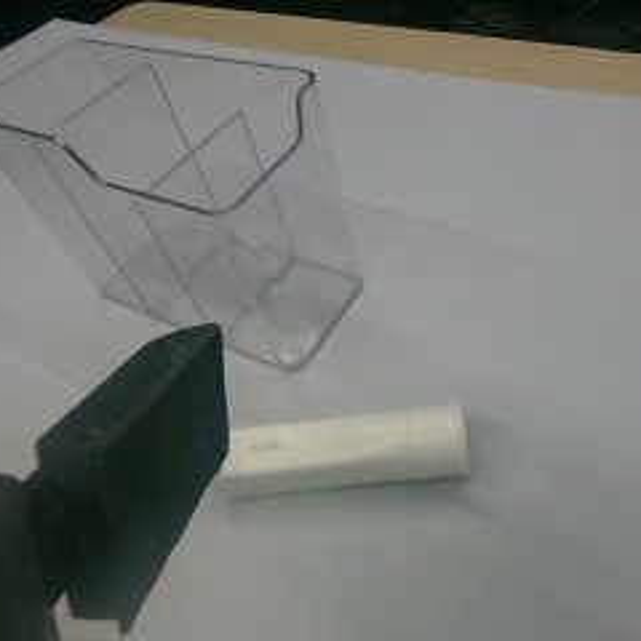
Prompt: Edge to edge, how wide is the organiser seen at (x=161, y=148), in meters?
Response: Close to 0.155 meters.

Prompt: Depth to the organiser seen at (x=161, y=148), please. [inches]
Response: Looks like 9.9 inches.

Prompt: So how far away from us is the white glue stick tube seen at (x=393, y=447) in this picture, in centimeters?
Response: The white glue stick tube seen at (x=393, y=447) sits about 18.8 centimeters away.

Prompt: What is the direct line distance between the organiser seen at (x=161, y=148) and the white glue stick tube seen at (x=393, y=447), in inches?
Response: Approximately 6.5 inches.

